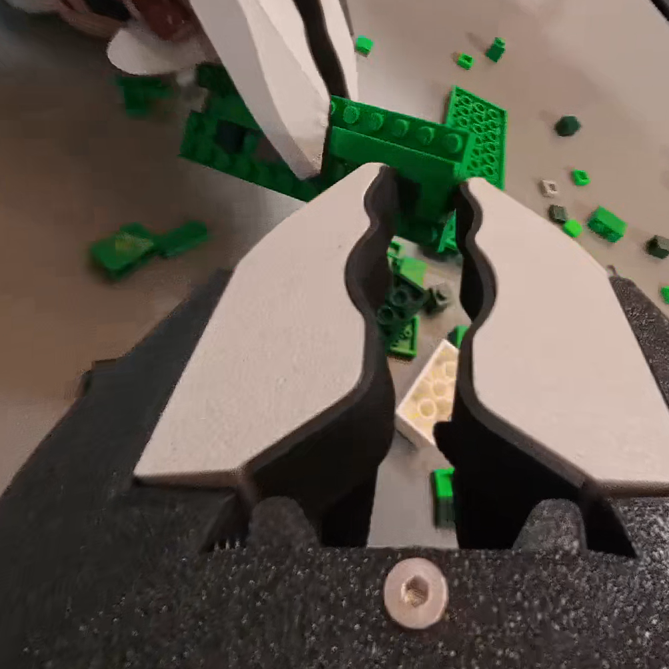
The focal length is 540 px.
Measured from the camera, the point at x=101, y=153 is 0.190 metres away.
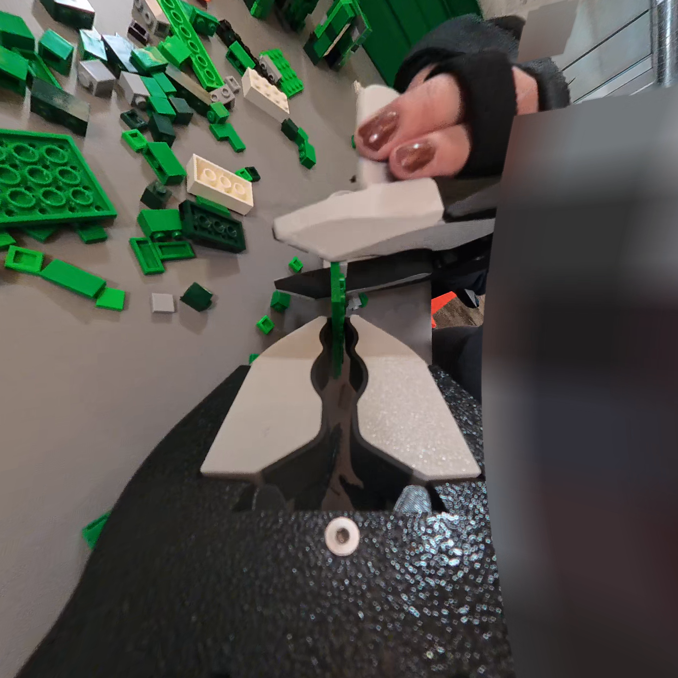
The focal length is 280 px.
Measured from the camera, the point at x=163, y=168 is 0.134 metres away.
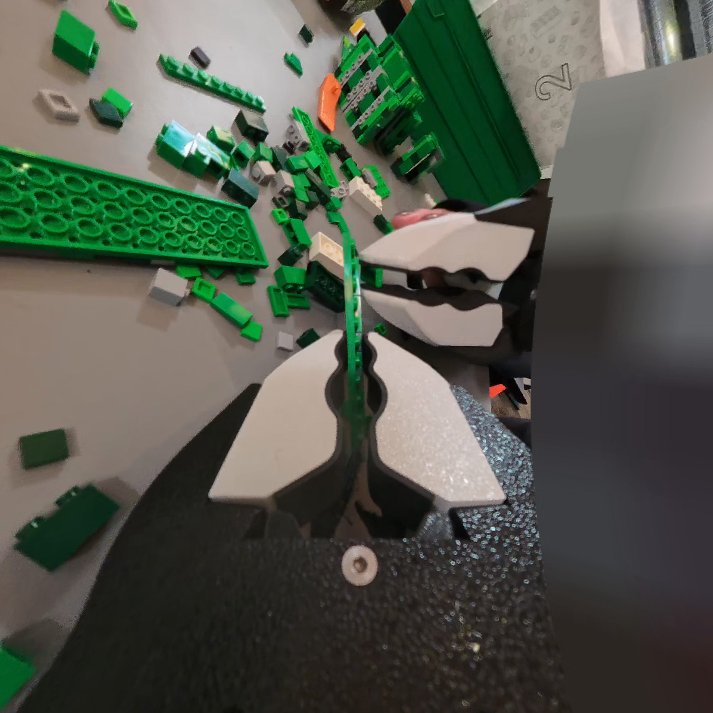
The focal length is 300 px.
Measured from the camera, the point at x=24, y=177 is 0.088 metres away.
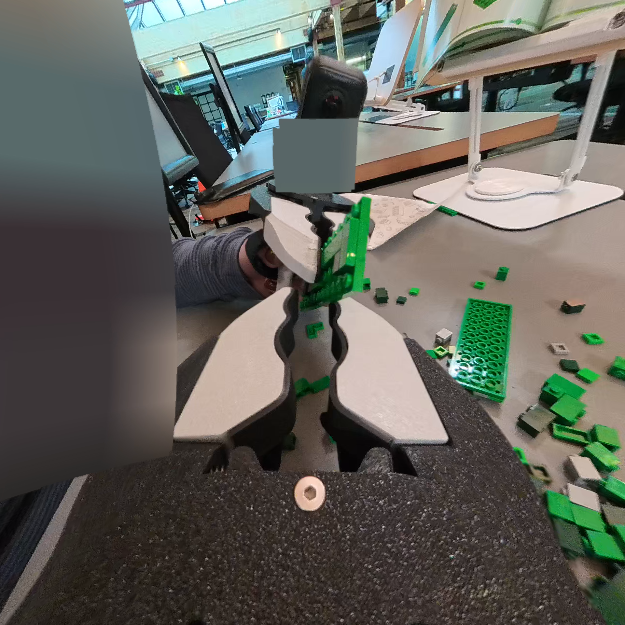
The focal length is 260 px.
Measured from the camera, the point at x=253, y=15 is 4.729 metres away.
